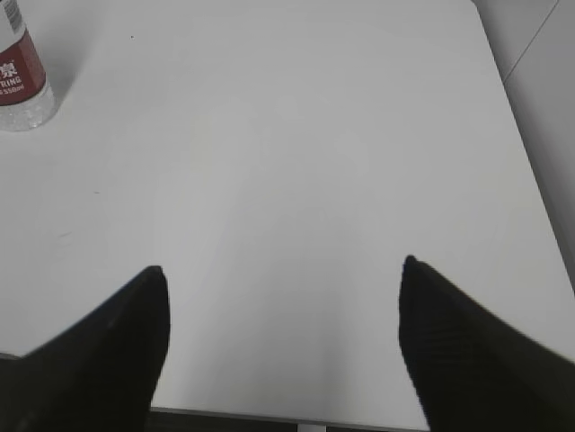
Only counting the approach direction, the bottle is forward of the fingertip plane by 306 mm.
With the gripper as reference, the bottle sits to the left.
